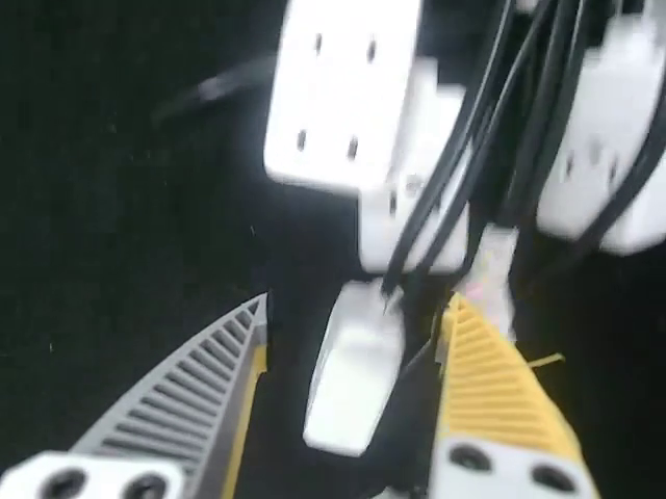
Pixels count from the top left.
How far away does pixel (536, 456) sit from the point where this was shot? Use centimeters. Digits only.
7.4
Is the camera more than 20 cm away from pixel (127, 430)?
no
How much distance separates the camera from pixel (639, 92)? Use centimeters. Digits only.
11.6
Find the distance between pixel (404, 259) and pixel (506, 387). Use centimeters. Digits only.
4.3
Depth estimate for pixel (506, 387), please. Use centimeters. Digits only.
9.2
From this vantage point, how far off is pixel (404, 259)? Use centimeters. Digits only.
12.5
